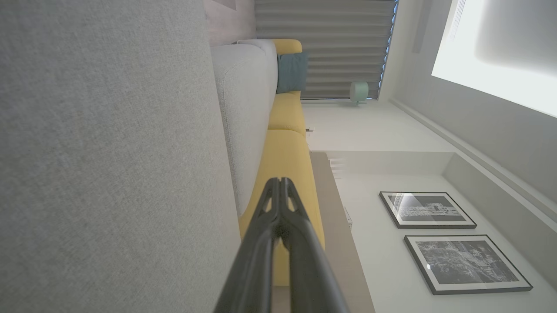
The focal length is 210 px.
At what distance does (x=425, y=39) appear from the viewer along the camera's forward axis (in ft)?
9.418

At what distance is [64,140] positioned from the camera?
12.1 cm

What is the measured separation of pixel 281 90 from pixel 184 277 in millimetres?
2717

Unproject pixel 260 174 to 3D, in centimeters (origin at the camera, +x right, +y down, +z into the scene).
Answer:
(-9.6, 4.6, 117.0)

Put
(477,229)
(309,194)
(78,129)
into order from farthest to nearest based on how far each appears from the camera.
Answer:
(477,229), (309,194), (78,129)

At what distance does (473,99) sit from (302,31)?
241.3cm

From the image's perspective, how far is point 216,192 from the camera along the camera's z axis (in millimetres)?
368

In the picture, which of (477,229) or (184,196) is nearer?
(184,196)

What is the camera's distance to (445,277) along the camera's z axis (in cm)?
122.4

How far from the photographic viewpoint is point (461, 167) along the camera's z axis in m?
1.968

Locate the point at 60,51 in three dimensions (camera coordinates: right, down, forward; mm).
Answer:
(-127, -67, 116)

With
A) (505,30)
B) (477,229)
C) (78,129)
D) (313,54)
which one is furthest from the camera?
(313,54)

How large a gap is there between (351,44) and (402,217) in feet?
9.336

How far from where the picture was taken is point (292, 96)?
265.8 cm

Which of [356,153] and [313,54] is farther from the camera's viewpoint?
[313,54]

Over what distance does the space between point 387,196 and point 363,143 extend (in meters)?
0.621

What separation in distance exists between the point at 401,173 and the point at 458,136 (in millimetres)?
804

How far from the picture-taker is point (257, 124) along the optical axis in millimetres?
918

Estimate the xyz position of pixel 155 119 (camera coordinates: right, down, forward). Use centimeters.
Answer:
(-11.8, -4.5, 20.3)

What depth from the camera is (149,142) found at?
0.193 metres

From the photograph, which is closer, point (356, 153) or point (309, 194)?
point (309, 194)

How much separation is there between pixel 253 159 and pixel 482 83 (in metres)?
2.494

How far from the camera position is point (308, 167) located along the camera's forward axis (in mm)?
1310
